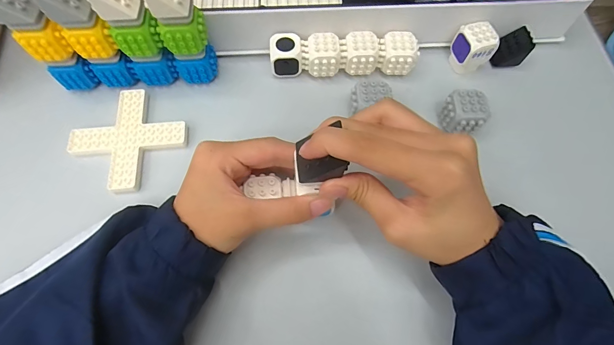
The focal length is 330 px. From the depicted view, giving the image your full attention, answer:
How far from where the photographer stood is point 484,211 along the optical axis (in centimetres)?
19.4

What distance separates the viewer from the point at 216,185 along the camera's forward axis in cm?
22.3

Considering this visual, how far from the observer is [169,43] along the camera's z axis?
0.282m

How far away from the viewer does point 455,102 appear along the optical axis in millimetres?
298

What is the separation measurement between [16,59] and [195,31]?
216 millimetres

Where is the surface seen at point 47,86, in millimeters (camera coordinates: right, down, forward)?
(-265, -88, 339)

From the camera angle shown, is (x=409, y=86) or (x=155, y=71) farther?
(x=409, y=86)

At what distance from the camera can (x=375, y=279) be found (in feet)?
0.878

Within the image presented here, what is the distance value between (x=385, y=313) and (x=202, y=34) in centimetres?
27.6

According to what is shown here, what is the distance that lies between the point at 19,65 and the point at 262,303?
13.54 inches

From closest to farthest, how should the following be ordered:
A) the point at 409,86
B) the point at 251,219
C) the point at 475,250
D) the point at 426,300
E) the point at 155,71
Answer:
the point at 475,250 → the point at 251,219 → the point at 426,300 → the point at 155,71 → the point at 409,86

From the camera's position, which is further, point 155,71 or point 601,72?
point 601,72

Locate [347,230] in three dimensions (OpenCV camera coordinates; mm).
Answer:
(35, 50, 285)

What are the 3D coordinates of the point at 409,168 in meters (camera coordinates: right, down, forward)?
(0.054, -0.002, 0.176)

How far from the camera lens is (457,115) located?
0.295m

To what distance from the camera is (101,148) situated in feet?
0.995

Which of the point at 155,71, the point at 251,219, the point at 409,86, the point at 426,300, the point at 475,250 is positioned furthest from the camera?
the point at 409,86

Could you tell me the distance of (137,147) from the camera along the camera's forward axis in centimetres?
30.1

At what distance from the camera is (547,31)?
351 mm

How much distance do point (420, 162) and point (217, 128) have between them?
21.4 centimetres

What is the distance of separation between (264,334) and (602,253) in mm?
324

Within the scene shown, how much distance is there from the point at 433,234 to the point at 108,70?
0.312 metres

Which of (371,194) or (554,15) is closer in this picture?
(371,194)
